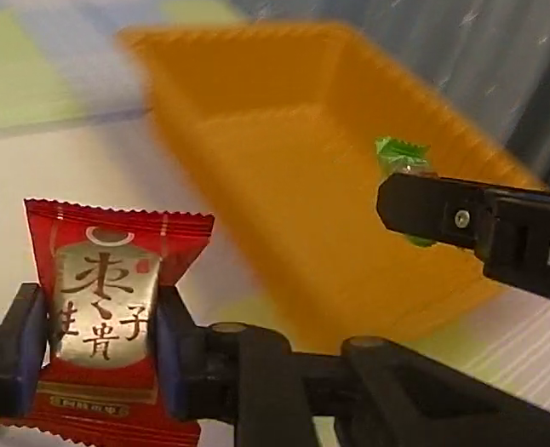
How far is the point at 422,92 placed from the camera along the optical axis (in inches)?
18.24

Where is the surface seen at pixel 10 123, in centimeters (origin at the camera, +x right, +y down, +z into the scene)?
(-17.3, -6.6, 39.0)

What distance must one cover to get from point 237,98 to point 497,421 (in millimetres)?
416

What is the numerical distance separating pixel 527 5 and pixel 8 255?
40.79 inches

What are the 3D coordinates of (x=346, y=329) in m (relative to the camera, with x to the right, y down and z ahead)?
(0.031, 0.044, 0.268)

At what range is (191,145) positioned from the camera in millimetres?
368

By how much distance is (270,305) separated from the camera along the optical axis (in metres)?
0.35

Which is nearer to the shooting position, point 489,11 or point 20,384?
point 20,384

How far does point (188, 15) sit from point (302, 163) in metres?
0.23

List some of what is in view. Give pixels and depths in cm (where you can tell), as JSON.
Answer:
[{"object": "red candy packet", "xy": [115, 279], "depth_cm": 14.2}, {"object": "orange tray", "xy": [298, 126], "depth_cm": 49.7}, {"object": "green candy", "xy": [402, 156]}]

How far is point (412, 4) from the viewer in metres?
1.10

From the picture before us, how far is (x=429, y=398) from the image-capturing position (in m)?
0.09

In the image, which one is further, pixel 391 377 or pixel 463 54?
pixel 463 54

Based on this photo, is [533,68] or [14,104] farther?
[533,68]

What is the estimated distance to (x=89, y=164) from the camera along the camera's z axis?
38.8 cm

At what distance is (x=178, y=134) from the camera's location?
1.255ft

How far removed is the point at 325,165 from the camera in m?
0.47

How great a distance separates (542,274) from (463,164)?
0.32 metres
